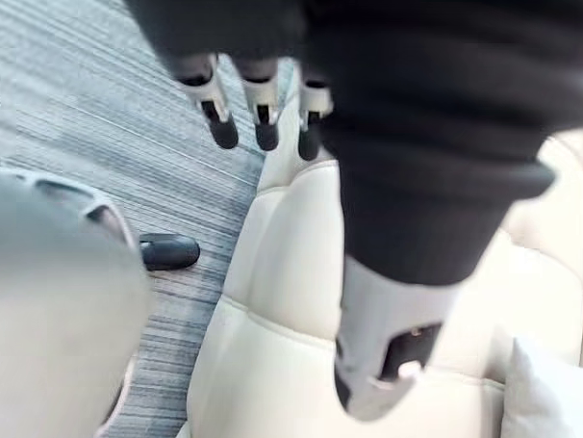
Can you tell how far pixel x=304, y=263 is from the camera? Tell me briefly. The camera depth at pixel x=304, y=263 is 27.8 centimetres.
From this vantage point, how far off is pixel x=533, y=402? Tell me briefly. The camera is separated from pixel x=533, y=402 by 29.3 centimetres.
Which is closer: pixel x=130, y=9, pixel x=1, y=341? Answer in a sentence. Looking at pixel x=130, y=9 and pixel x=1, y=341, the camera sits closer to pixel x=130, y=9.
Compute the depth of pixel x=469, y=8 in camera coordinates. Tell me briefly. Pixel x=469, y=8 appears at a camera distance of 3.5 centimetres.
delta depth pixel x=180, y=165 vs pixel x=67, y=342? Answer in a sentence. The distance from the camera to pixel x=180, y=165 exceeds that to pixel x=67, y=342 by 40.8 centimetres.
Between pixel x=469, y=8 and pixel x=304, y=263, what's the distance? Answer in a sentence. The real-world distance between pixel x=469, y=8 and pixel x=304, y=263 is approximately 25.3 centimetres.
